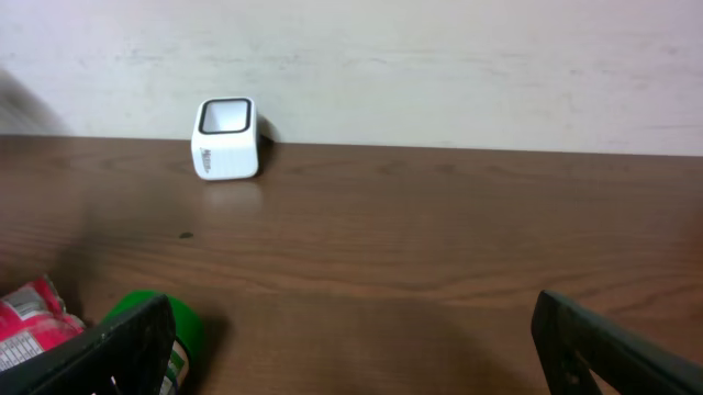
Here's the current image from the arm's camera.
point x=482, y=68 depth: 20.8 inches
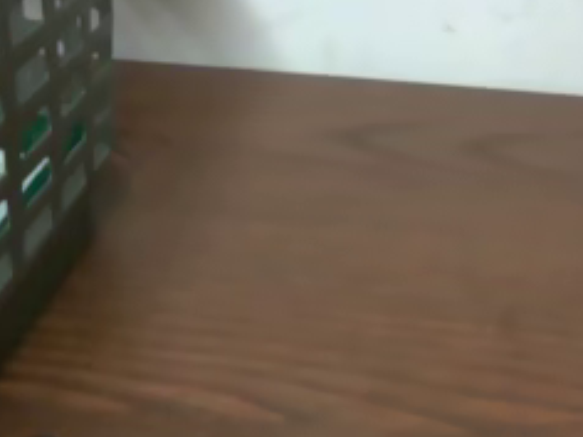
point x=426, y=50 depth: 23.7 inches
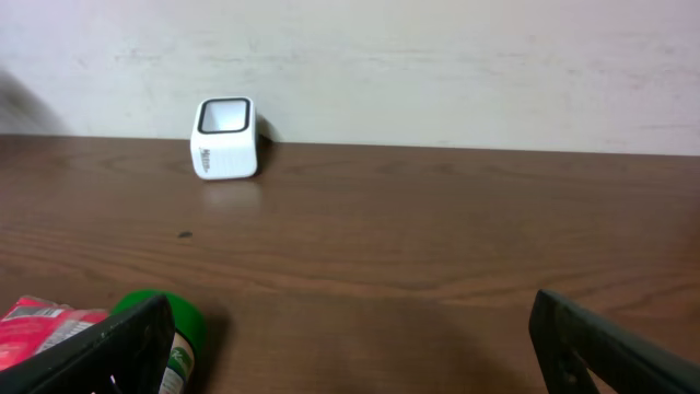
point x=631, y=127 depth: 21.6 inches
